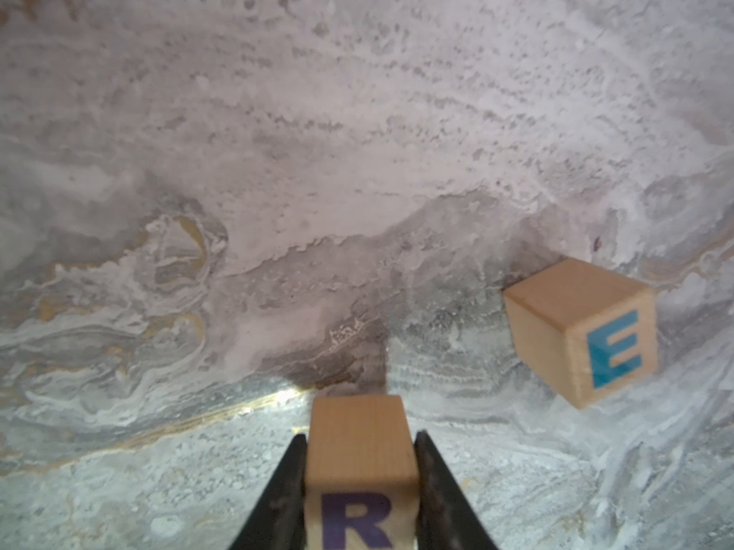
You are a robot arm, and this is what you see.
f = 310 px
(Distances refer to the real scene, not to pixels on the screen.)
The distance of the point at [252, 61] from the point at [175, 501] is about 13.8 cm.
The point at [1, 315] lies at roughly 8.5 cm from the camera.
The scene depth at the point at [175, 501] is 11.3 cm.
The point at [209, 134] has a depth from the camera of 8.2 cm.
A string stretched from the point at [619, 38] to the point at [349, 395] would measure 13.7 cm.
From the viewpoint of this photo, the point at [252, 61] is 7.9 cm away.
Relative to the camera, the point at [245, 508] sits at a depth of 12.0 cm.
